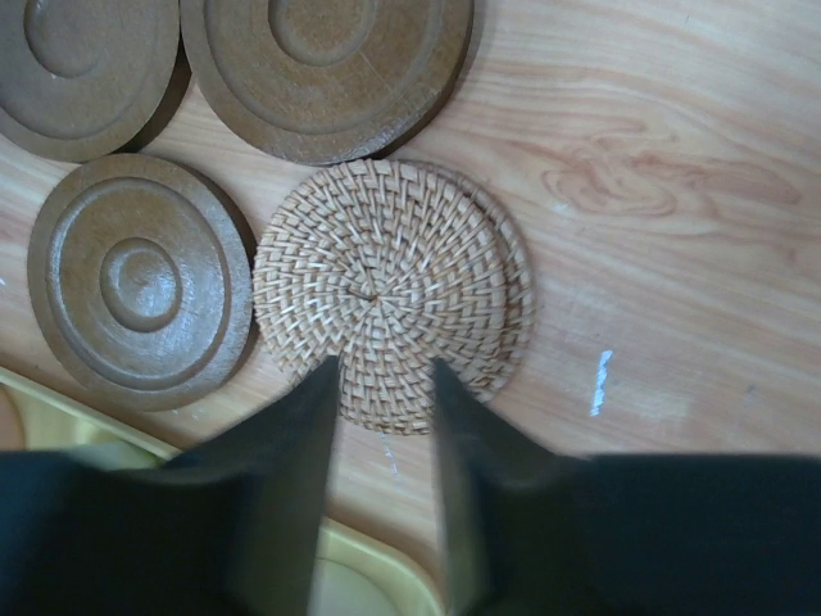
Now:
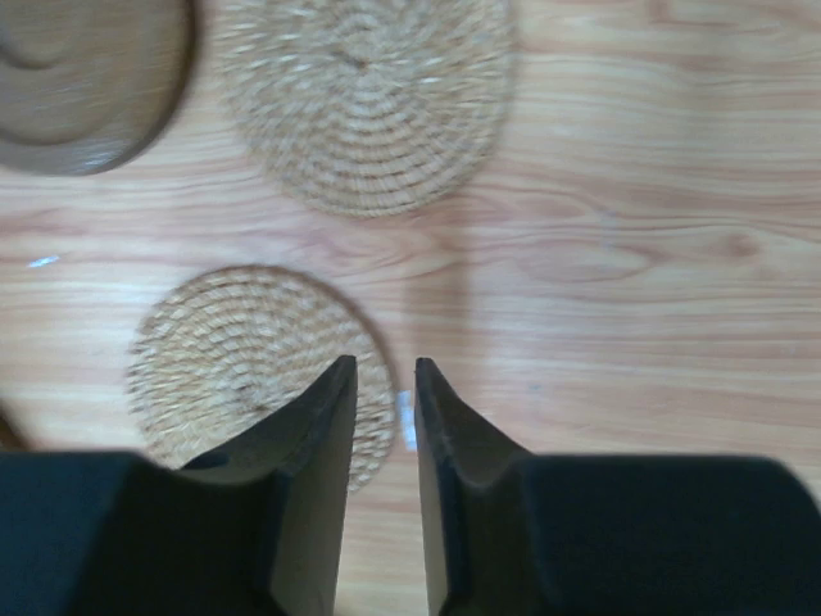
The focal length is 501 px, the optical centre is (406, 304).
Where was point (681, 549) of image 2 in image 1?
on the gripper
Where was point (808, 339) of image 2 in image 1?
out of view
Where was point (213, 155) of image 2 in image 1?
[508, 56]
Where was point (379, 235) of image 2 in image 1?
[647, 182]
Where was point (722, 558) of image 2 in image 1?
on the gripper
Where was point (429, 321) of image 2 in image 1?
[664, 285]
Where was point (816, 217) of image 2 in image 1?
out of view
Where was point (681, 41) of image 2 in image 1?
out of view
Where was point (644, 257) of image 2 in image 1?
out of view
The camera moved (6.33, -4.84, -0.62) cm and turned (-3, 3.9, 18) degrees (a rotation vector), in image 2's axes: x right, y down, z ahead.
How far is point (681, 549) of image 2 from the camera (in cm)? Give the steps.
Same point in image 1: it moves with the camera, so can't triangulate
Depth by eye ~ 3.0 cm
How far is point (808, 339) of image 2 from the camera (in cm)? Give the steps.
Same point in image 1: out of view, so can't triangulate
Depth by eye ~ 17.8 cm
